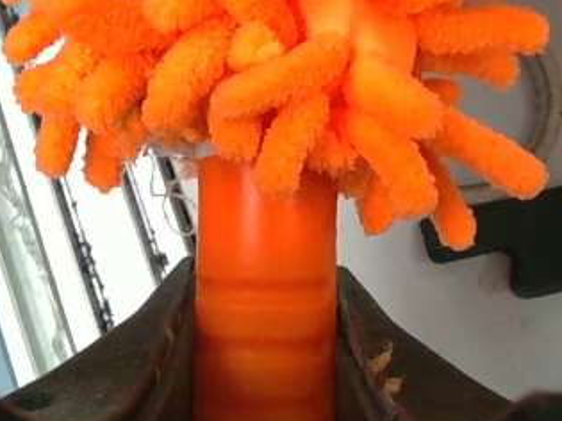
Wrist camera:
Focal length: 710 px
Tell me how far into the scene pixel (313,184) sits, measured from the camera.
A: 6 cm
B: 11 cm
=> B
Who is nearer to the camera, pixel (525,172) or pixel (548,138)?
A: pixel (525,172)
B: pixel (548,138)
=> A
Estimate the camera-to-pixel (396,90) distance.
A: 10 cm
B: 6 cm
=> A
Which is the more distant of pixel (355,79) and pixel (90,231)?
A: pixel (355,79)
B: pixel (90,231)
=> B
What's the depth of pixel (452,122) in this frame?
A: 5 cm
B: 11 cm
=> B
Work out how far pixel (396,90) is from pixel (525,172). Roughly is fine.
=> 3 cm
